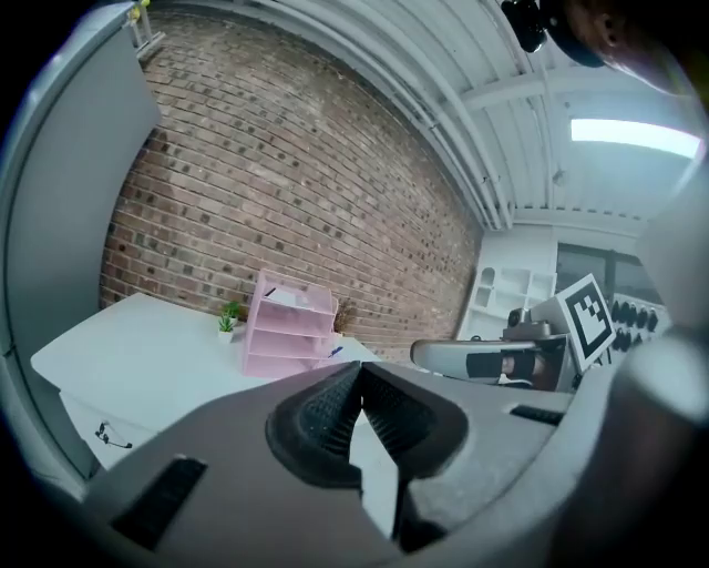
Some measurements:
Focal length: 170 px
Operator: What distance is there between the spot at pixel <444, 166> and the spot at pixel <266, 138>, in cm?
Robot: 160.4 centimetres.
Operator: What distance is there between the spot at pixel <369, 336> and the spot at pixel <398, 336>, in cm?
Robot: 33.8 centimetres.
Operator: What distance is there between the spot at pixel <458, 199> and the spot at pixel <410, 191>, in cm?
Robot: 88.6 centimetres.
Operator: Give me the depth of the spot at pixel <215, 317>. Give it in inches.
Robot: 23.8 inches.
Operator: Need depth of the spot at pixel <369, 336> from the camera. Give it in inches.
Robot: 46.7 inches.
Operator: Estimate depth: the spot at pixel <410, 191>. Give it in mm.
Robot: 1151 millimetres.
